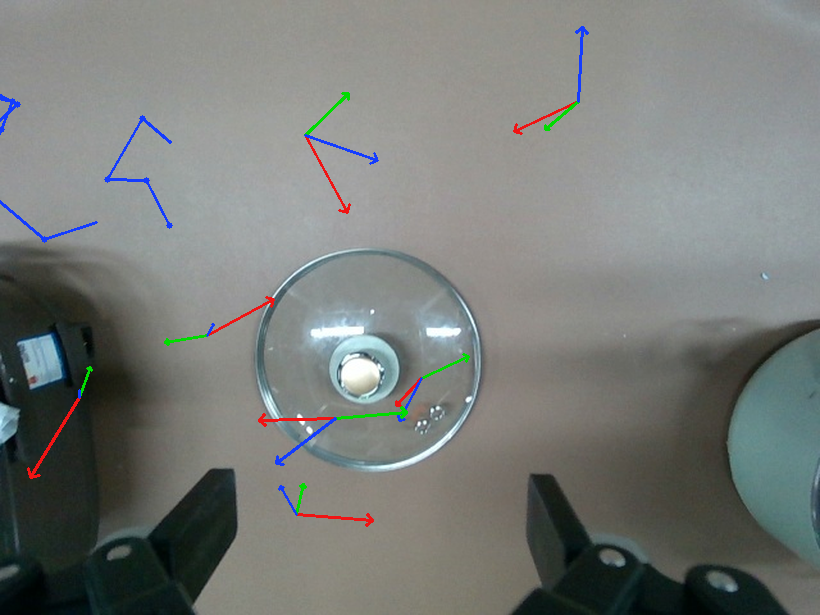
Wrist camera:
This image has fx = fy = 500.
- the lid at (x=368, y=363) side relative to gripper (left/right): left
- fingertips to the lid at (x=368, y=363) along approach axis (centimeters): 31
